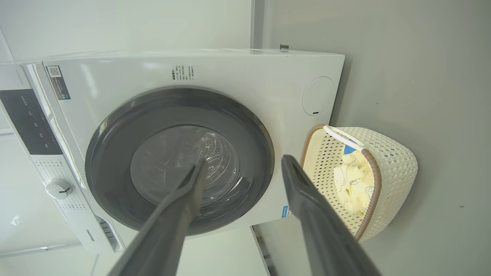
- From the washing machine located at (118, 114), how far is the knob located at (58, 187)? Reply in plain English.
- Around 257 millimetres.
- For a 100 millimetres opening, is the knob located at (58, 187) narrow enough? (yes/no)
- Yes
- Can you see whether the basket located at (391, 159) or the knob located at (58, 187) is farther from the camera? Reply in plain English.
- the knob
